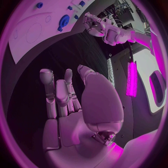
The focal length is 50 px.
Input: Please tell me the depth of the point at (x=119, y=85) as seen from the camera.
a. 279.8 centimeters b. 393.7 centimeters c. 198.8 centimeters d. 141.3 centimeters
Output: d
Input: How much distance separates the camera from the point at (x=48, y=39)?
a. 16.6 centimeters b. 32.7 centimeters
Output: a
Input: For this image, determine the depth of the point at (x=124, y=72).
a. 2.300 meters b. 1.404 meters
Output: b
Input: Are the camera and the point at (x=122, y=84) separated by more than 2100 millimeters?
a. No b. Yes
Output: a
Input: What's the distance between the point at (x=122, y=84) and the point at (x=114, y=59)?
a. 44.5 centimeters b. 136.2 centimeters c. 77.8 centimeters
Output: b
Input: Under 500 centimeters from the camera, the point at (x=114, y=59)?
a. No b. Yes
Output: b
